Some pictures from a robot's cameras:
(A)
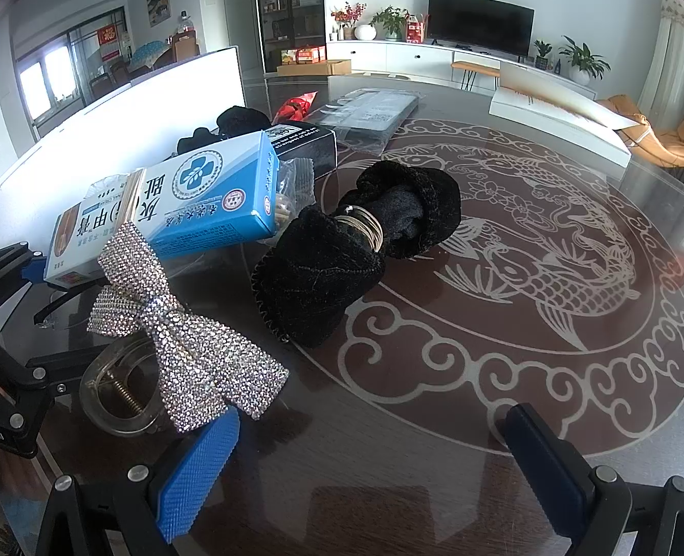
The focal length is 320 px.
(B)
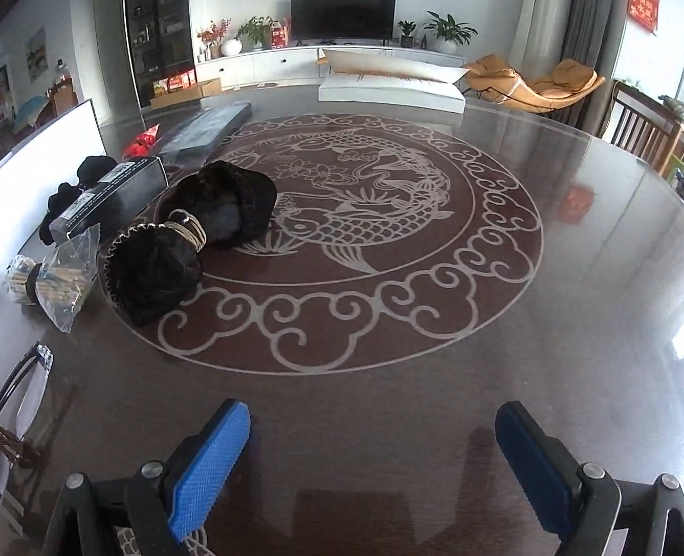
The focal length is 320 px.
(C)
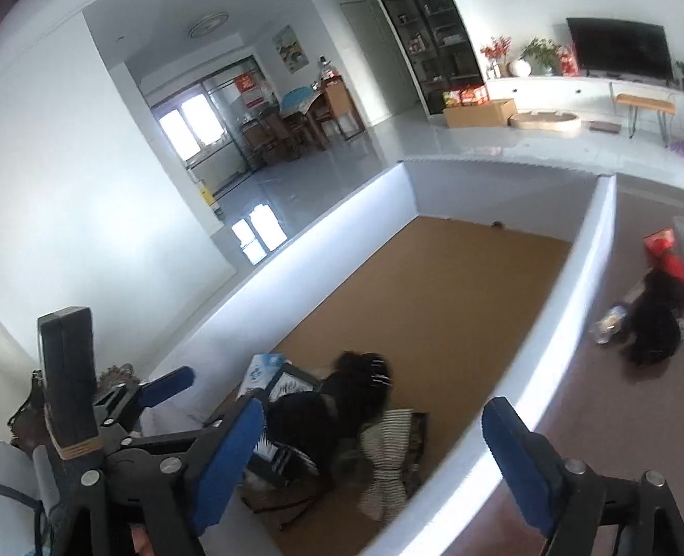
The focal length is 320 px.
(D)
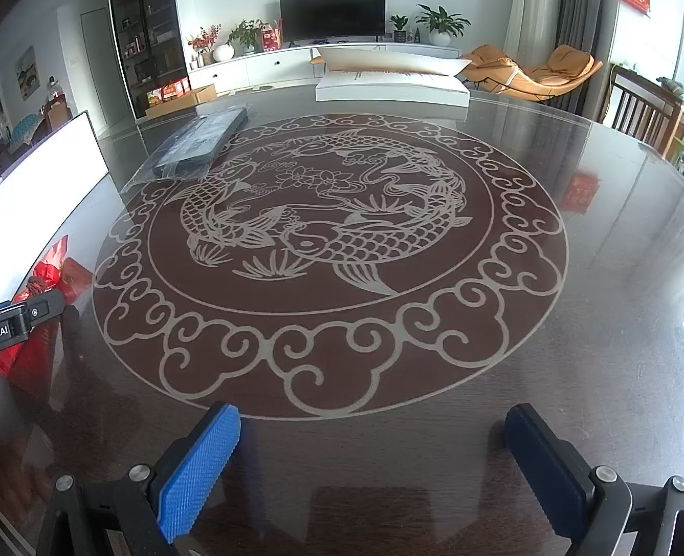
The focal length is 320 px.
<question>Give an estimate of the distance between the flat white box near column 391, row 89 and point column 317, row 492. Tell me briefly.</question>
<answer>426 mm</answer>
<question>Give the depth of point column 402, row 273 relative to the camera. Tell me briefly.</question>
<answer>That's 156 mm.</answer>
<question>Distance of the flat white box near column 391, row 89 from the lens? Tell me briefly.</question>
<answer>359 mm.</answer>
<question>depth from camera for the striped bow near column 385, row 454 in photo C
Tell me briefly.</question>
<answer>It's 182 mm away.</answer>
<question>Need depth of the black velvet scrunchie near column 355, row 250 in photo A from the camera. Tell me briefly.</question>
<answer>Looks like 106 mm.</answer>
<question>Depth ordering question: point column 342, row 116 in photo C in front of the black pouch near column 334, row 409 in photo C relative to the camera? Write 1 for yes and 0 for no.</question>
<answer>0</answer>
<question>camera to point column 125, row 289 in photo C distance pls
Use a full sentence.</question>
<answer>The camera is 1596 mm from point column 125, row 289 in photo C.</answer>
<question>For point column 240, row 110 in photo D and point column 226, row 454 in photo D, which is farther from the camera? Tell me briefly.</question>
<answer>Point column 240, row 110 in photo D.</answer>
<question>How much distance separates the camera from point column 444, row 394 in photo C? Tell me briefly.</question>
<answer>It's roughly 236 mm from the lens.</answer>
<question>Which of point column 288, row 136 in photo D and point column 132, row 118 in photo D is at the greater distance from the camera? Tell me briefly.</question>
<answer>Point column 132, row 118 in photo D, I'd say.</answer>
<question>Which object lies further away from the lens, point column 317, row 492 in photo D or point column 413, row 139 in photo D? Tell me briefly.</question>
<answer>My answer is point column 413, row 139 in photo D.</answer>
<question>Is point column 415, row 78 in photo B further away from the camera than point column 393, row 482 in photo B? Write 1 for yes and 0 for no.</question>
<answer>1</answer>
